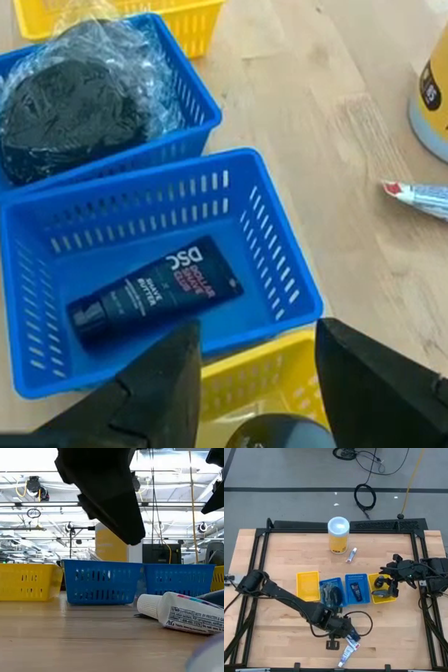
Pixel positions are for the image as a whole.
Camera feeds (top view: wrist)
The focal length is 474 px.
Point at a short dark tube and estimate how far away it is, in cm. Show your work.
Pixel: (158, 296)
Opposite edges: (79, 336), (226, 262)
Size in pixels = √((226 - 79)² + (336 - 262)²) = 165 px
True size ≈ 10.0 cm
Distance = focal length × true size / size in pixels = 474 × 10.0 / 165 = 28.7 cm
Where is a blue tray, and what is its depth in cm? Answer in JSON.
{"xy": [166, 247], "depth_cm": 31.1}
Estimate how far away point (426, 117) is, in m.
0.343
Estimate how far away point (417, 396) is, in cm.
6.8
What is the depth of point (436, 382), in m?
0.072
